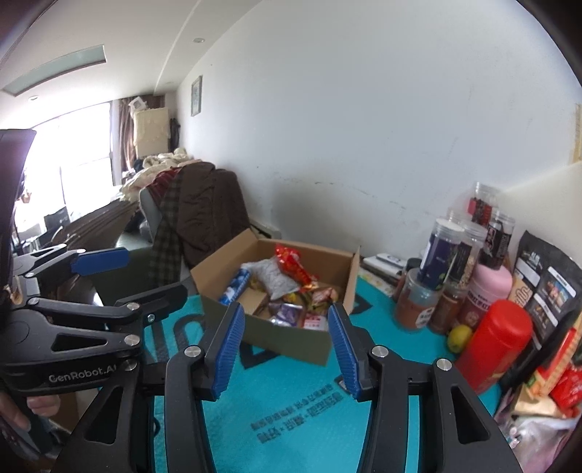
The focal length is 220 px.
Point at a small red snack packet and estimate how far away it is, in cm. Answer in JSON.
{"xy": [287, 257], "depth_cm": 42.1}
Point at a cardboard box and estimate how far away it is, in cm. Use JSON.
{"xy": [334, 266], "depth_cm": 49.8}
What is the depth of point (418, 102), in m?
0.40
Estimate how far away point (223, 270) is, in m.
0.42
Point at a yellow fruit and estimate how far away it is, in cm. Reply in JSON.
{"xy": [461, 334], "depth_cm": 30.1}
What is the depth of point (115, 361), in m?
0.06
